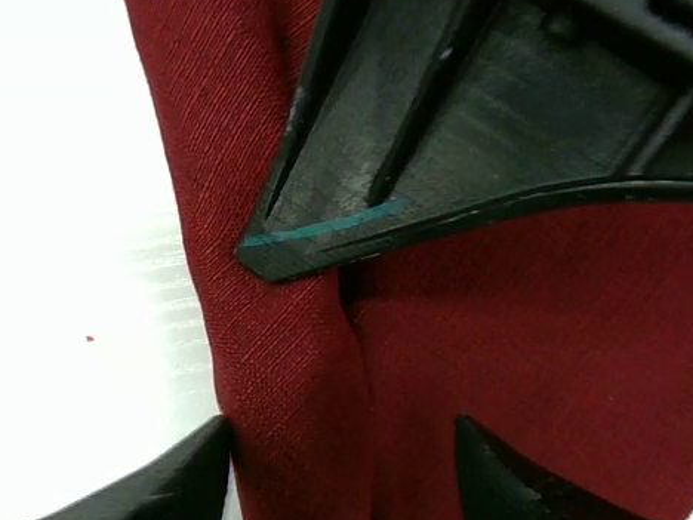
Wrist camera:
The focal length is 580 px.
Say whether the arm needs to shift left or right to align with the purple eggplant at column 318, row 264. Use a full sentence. I don't see the purple eggplant anywhere in the frame.
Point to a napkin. column 290, row 436
